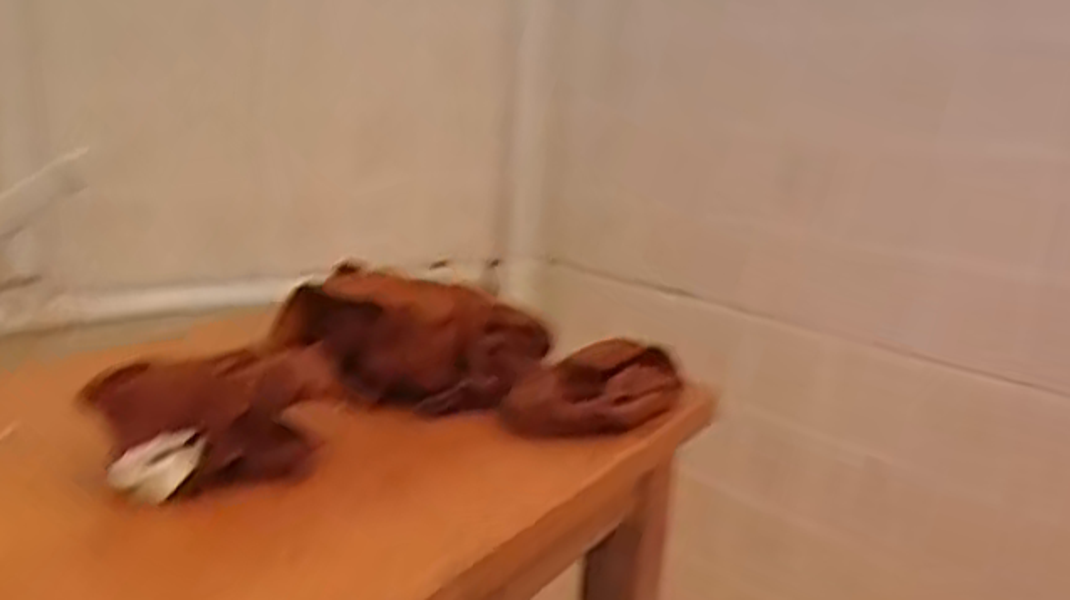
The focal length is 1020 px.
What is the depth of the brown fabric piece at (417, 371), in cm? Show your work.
Edges: (107, 425), (659, 348)
Real span ≈ 24.2 cm
Span in pixels = √((659 − 107)² + (425 − 348)²) = 557 px
Distance = focal length × real span ÷ span in pixels = 1020 × 24.2 ÷ 557 = 44.3 cm
